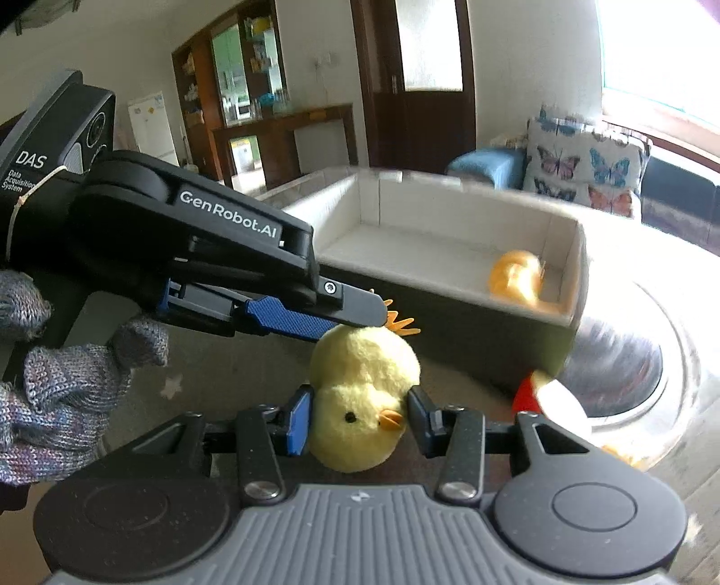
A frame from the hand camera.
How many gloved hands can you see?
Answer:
One gloved hand.
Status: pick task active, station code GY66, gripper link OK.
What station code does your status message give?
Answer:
The station code is GY66.
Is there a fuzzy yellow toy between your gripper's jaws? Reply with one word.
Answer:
Yes
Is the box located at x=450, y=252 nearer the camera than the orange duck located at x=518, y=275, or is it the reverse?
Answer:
orange duck
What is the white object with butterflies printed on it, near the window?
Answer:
It is a cushion.
